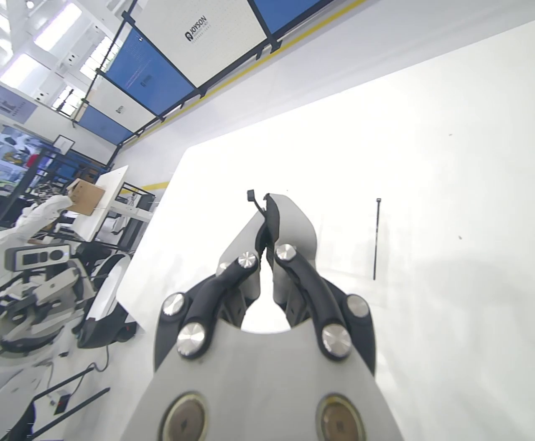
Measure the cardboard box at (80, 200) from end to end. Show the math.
True size ≈ 23.6 cm
Edges: (75, 212), (89, 182)
Size in pixels = √((89 − 75)² + (212 − 182)²) = 33 px
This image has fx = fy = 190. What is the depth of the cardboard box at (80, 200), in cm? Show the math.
Depth = focal length × true size / size in pixels = 190 × 23.6 / 33 = 135.9 cm
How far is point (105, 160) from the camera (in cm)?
419.4
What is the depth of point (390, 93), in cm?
31.9
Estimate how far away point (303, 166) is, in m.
0.368
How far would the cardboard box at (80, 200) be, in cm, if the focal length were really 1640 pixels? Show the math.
Depth = focal length × true size / size in pixels = 1640 × 23.6 / 33 = 1172.8 cm
